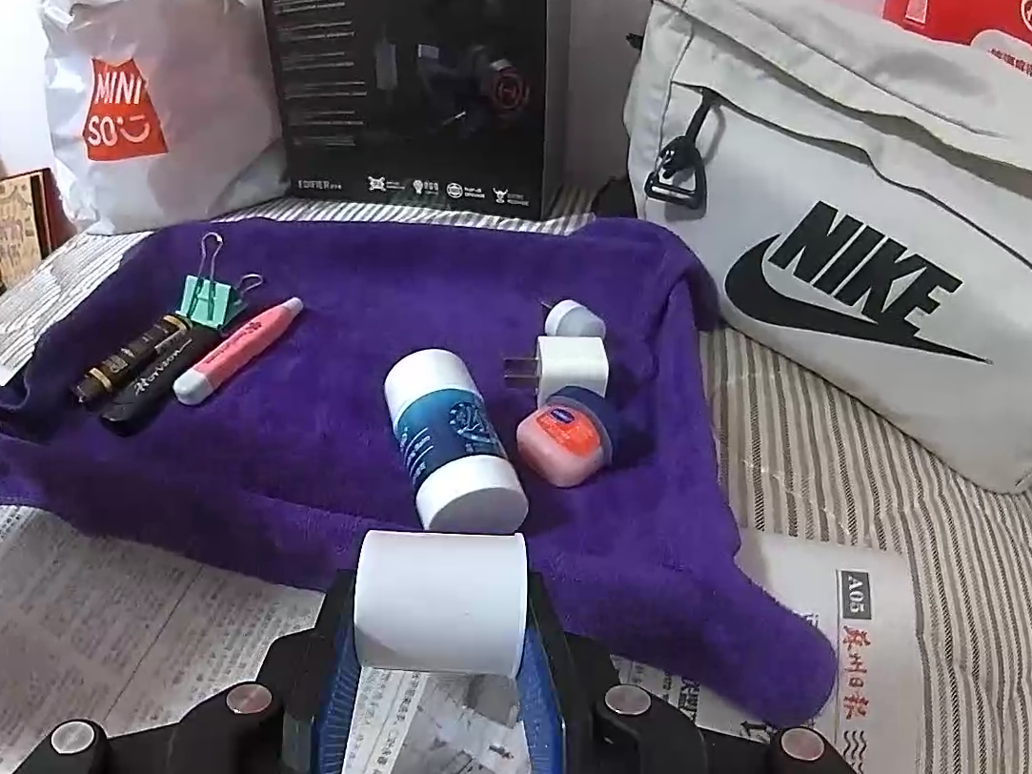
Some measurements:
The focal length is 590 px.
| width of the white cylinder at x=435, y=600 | 1.2in. |
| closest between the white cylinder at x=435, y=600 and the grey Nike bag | The white cylinder. |
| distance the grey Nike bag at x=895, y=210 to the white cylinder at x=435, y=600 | 10.4in. |
